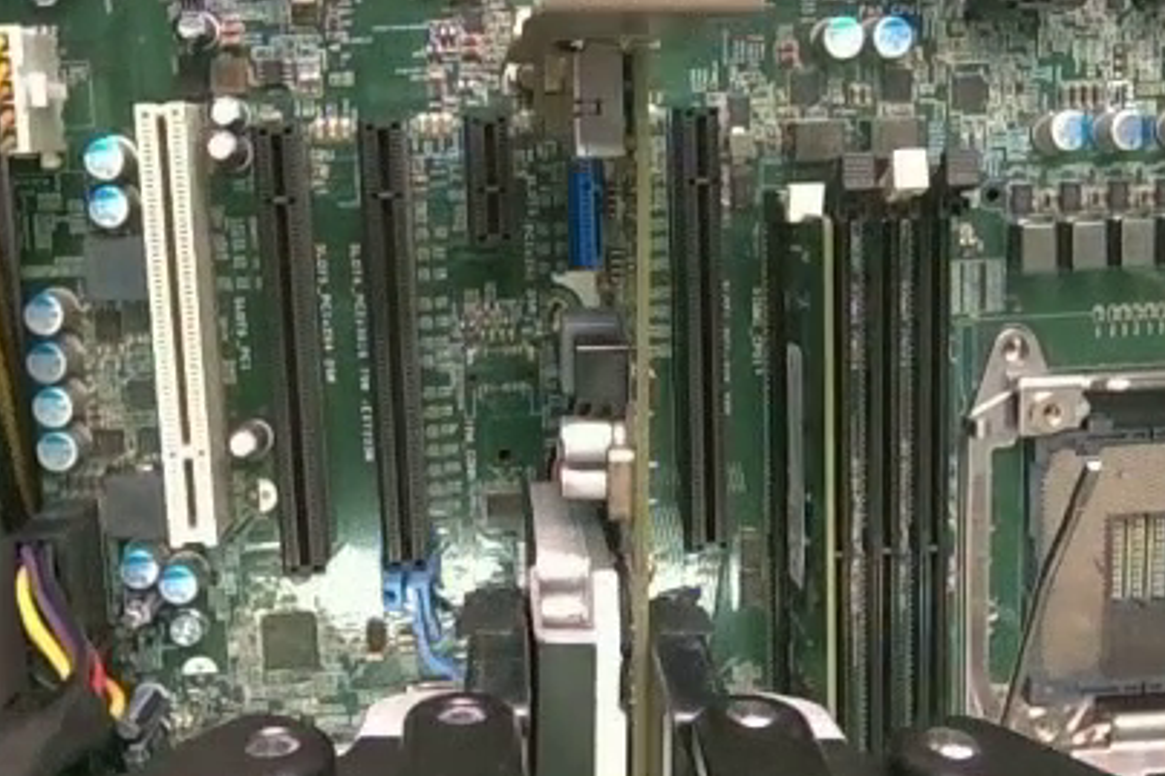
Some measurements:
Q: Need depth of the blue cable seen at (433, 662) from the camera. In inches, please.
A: approx. 8.8 inches
